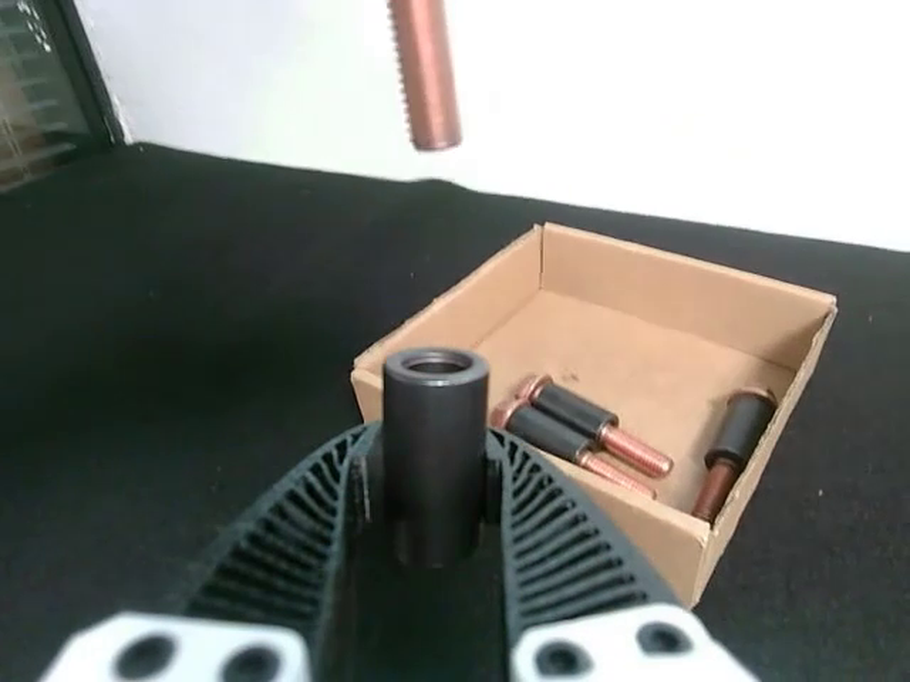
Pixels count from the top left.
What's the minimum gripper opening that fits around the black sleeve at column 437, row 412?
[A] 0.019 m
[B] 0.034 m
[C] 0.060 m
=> A
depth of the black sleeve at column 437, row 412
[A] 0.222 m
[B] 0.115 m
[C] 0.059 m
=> B
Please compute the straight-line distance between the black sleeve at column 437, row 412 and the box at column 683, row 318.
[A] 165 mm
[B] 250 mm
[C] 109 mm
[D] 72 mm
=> B
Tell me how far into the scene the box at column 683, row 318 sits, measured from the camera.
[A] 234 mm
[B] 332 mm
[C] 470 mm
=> B
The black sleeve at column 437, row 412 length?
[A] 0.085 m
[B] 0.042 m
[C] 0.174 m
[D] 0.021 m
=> B
